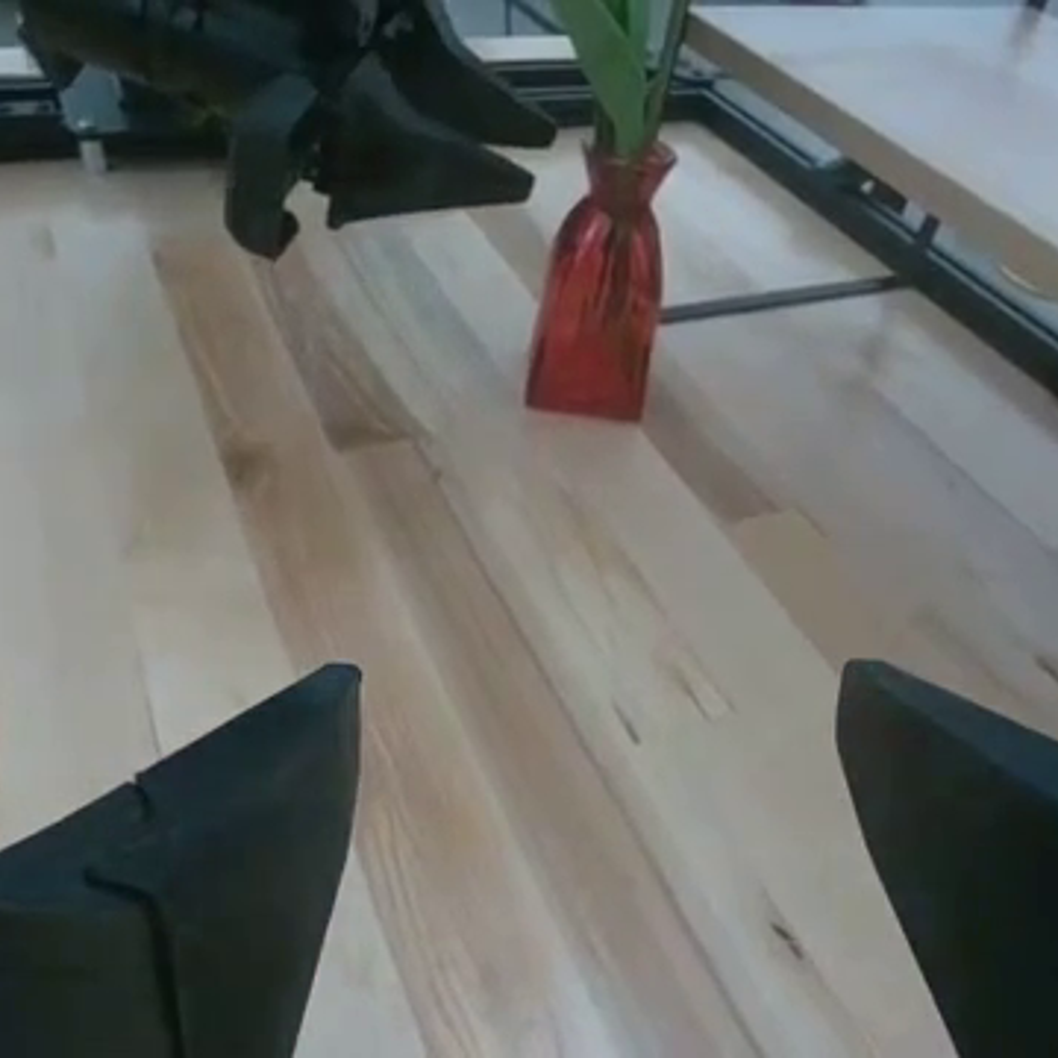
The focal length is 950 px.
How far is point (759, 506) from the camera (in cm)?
39.2
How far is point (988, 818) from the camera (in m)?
0.078
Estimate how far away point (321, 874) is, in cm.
9.0
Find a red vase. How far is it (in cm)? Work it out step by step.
Location: (589, 357)
Endpoints: (582, 413), (624, 160)
Apparent span = √((624 - 582)² + (413 - 160)²) = 256 px
Physical span ≈ 10.6 cm
Depth = focal length · physical span / apparent span = 950 · 10.6 / 256 = 39.3 cm
